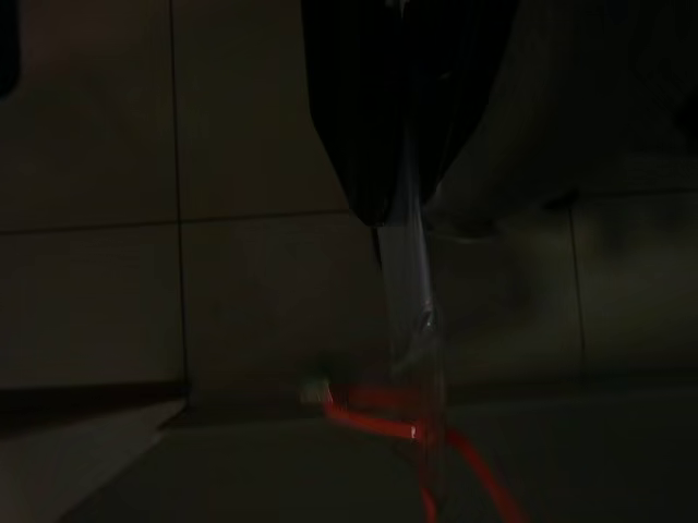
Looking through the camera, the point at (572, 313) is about 64 centimetres away.
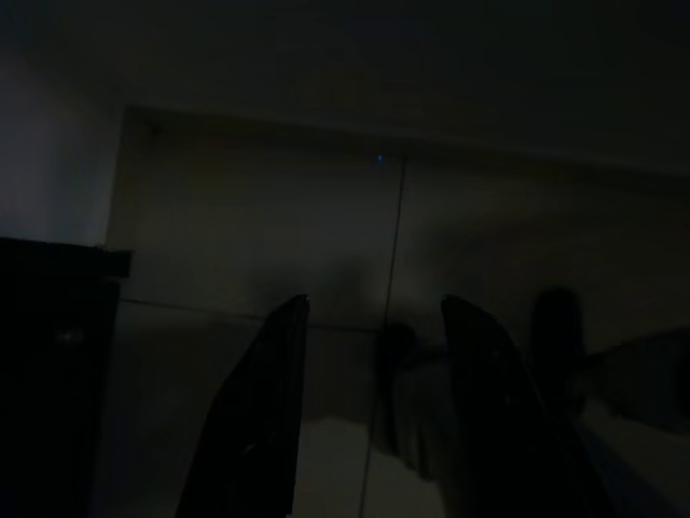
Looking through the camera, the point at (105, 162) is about 54 centimetres away.
